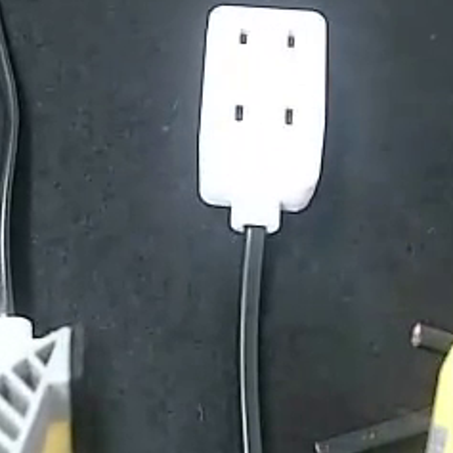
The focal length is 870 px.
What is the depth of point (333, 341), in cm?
20.1
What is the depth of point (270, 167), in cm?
20.2
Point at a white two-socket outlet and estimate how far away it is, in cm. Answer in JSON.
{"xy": [266, 54], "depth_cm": 20.8}
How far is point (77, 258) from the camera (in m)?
0.209
